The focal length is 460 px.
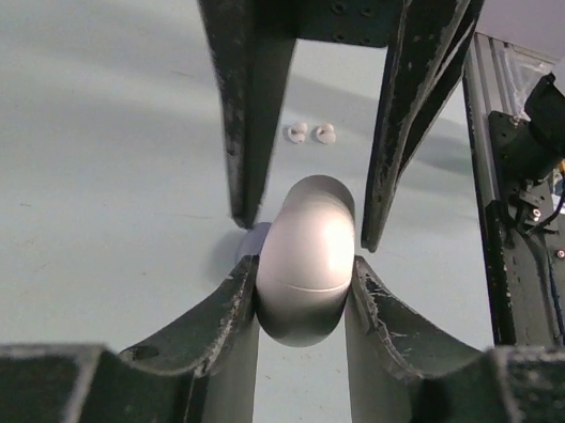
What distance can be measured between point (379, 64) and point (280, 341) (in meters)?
0.650

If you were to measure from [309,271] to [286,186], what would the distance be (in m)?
0.393

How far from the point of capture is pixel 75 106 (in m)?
0.508

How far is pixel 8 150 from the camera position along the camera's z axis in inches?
18.10

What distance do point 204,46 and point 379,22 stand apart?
1.604 feet

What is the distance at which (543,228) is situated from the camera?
21.08 inches

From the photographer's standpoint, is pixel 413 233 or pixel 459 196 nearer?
pixel 413 233

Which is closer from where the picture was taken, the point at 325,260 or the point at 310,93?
the point at 325,260

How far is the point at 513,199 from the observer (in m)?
0.548

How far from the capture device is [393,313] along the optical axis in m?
0.094

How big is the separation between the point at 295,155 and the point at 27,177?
27.2cm

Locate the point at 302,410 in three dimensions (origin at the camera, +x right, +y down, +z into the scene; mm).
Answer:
(16, 158, 364)

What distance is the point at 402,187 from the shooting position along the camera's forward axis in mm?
541

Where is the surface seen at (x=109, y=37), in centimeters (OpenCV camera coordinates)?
(-21.2, -21.5, 57.9)

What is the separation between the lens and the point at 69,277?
1.318 feet

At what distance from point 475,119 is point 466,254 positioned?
0.247 metres

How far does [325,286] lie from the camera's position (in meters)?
0.115

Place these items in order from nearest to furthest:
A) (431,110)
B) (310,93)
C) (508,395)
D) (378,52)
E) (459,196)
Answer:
(508,395) < (431,110) < (459,196) < (310,93) < (378,52)

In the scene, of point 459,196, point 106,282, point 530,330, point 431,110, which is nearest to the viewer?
point 431,110

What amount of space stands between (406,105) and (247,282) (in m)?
0.064

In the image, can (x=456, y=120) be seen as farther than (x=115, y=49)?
Yes

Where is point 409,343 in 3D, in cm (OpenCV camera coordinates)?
(2.2, 2.3, 7.8)

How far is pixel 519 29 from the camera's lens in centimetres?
76.1
